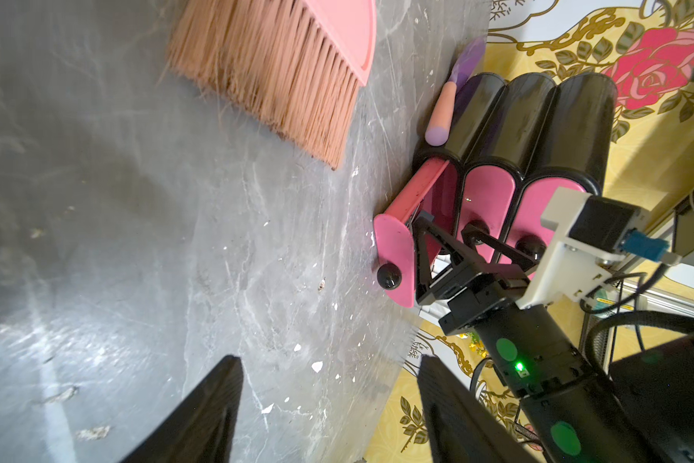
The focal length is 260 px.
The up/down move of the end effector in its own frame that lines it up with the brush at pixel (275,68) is 9.5 cm up.
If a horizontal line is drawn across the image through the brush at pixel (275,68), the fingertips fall below it.
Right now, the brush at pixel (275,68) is 12.8 cm from the gripper tips.
